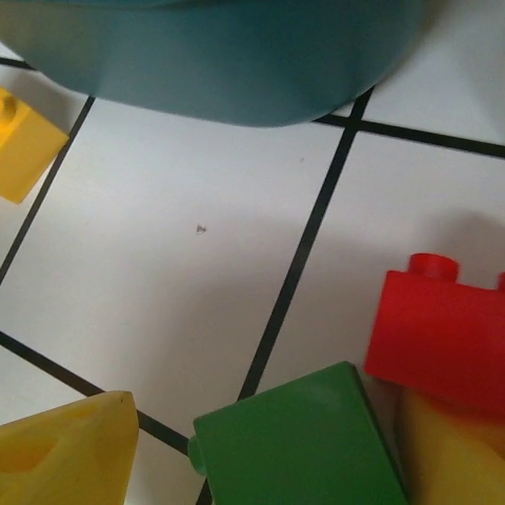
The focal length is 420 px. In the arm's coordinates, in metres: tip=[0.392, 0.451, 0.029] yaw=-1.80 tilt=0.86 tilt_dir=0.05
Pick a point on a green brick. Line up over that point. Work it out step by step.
Green brick: pixel (302, 442)
Going straight down, the gripper lands at: (263, 410)
Offset right in the picture ≈ 0.010 m
Offset up in the picture ≈ -0.006 m
Picture right, in the arm's axes = (cos(yaw), sin(yaw)) = (cos(-1.80), sin(-1.80)) = (-0.227, -0.974)
Picture up, in the arm's axes = (-sin(yaw), cos(yaw)) = (0.974, -0.227)
Move = offset right × picture right + offset up × picture up = 0.010 × (-0.227, -0.974) + (-0.006) × (0.974, -0.227) = (-0.008, -0.008) m
New position = tip + move = (0.392, 0.451) + (-0.008, -0.008) = (0.384, 0.443) m
Distance to move = √((-0.008)² + (-0.008)²) = 0.011 m
Lined up already (within 0.02 m)? 0.011 < 0.02, so yes
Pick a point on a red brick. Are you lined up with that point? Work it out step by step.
Red brick: pixel (486, 342)
Going straight down, the gripper lands at: (263, 410)
Offset right in the picture ≈ 0.044 m
Offset up in the picture ≈ 0.010 m
Picture right, in the arm's axes = (cos(yaw), sin(yaw)) = (cos(-1.80), sin(-1.80)) = (-0.227, -0.974)
Picture up, in the arm's axes = (-sin(yaw), cos(yaw)) = (0.974, -0.227)
Move = offset right × picture right + offset up × picture up = 0.044 × (-0.227, -0.974) + 0.010 × (0.974, -0.227) = (0.000, -0.045) m
New position = tip + move = (0.392, 0.451) + (0.000, -0.045) = (0.392, 0.406) m
Distance to move = √(0.000² + (-0.045)²) = 0.045 m
Lined up (within 0.02 m)? 0.045 ≥ 0.02, so no
